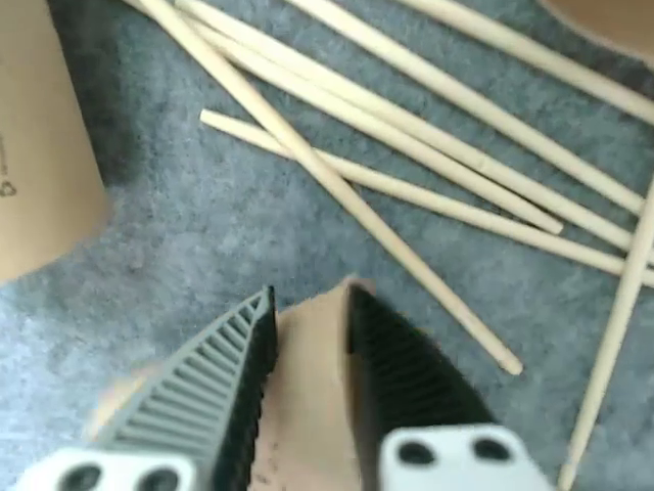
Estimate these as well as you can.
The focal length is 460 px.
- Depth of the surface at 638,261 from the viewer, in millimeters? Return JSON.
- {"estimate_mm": 153}
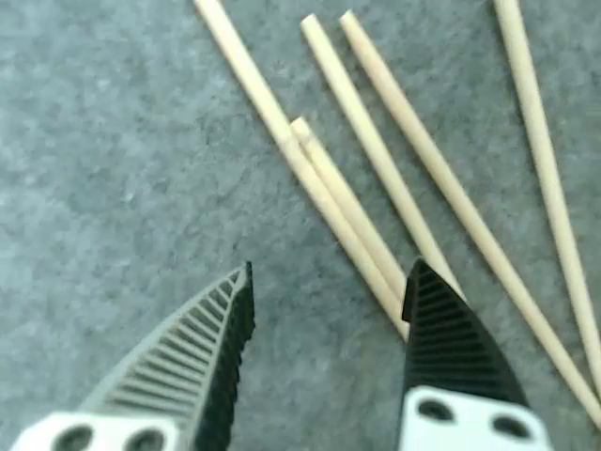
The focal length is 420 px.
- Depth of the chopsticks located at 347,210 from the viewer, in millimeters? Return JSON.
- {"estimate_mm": 130}
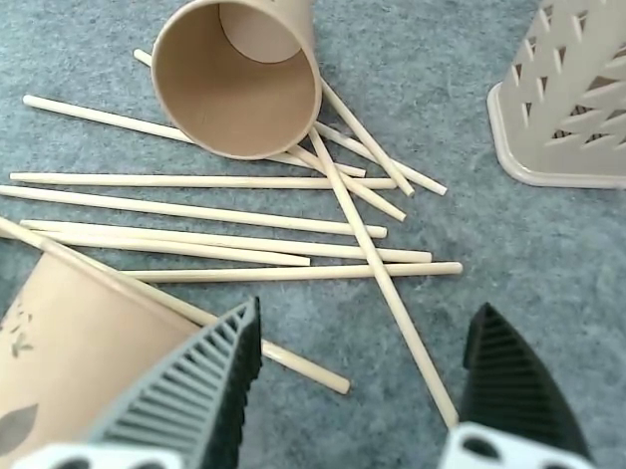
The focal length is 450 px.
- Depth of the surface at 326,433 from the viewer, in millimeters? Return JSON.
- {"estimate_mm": 174}
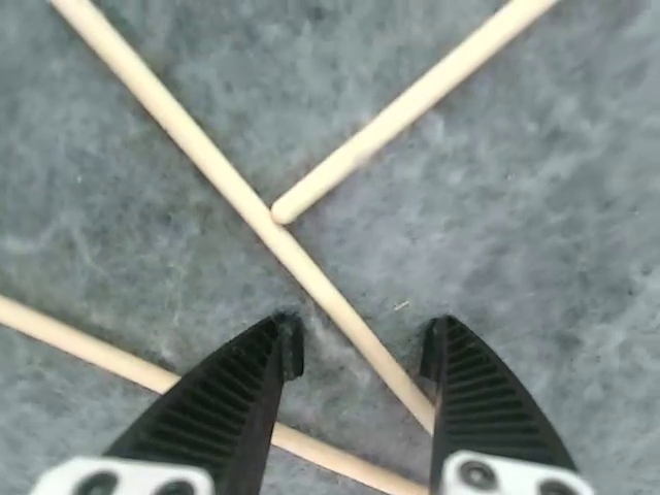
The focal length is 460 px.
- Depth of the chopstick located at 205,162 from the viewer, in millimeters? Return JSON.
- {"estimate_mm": 102}
